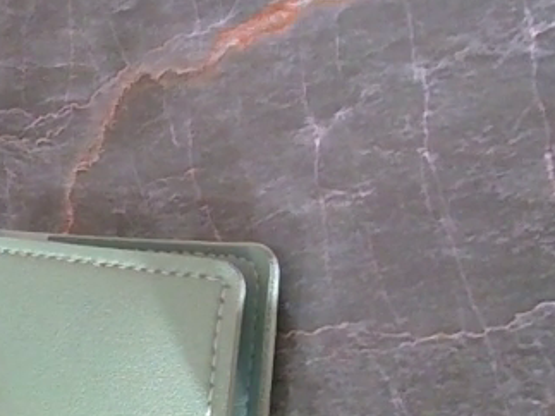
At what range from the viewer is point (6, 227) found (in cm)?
16.0

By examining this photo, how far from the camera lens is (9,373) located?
0.428ft

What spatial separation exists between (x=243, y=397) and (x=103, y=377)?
0.088ft

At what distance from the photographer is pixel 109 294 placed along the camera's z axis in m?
0.121

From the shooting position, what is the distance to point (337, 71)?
13.0cm

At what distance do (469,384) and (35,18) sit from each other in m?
0.127

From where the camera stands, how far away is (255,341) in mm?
120

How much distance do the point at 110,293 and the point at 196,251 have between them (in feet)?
0.067

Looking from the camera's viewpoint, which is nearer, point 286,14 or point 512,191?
point 512,191

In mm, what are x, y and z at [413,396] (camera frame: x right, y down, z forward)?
(24, 33, 117)

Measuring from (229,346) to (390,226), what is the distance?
0.036 meters

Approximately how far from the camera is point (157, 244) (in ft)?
0.448

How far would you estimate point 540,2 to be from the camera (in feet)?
0.384

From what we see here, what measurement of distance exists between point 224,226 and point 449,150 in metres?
0.045

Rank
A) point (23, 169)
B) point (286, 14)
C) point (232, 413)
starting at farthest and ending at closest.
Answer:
1. point (23, 169)
2. point (286, 14)
3. point (232, 413)

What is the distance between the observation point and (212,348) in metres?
0.113

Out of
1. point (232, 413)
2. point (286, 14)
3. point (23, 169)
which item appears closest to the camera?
point (232, 413)

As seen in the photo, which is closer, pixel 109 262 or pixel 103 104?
pixel 109 262

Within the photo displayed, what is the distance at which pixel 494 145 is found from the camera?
0.385ft

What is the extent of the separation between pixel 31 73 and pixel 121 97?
2.8cm

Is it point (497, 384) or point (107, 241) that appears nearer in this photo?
point (497, 384)

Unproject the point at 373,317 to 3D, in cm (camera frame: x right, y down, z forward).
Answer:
(1.7, 2.0, 12.2)

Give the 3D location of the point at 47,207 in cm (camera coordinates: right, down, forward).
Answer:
(-5.4, 0.0, 15.5)
